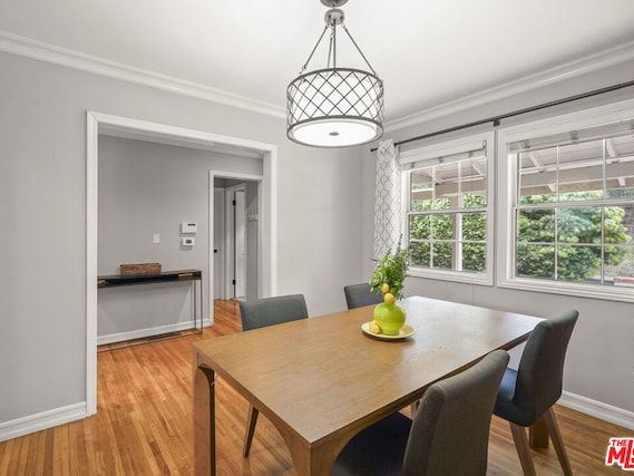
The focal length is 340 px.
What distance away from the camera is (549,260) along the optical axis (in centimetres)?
277

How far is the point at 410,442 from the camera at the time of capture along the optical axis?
0.95m

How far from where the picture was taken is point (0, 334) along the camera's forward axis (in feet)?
6.60

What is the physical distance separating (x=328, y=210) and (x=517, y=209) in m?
1.76

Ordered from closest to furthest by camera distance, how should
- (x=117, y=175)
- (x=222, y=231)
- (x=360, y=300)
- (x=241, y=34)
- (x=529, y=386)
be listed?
1. (x=529, y=386)
2. (x=241, y=34)
3. (x=360, y=300)
4. (x=117, y=175)
5. (x=222, y=231)

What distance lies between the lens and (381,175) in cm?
366

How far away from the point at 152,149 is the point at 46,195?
206cm

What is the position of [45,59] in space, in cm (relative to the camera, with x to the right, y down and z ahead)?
(-177, -116, 214)

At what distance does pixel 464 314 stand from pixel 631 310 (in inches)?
44.7

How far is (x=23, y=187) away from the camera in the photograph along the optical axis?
2.08 meters

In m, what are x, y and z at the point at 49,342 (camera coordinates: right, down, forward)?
(-1.77, 0.69, 2.18)

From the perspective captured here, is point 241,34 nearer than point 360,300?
Yes

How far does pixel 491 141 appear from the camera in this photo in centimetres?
297

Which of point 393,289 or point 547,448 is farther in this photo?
point 547,448

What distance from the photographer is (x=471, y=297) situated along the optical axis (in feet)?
10.2

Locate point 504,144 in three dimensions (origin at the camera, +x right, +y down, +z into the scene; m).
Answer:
(1.56, -0.78, 2.90)

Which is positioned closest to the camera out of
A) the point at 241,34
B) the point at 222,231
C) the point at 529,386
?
the point at 529,386

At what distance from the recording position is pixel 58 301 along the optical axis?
2.21 metres

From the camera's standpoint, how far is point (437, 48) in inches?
89.5

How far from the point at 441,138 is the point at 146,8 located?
2642mm

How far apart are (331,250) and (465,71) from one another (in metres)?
2.05

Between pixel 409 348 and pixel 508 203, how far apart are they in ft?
6.32

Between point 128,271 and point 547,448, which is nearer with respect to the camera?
point 547,448
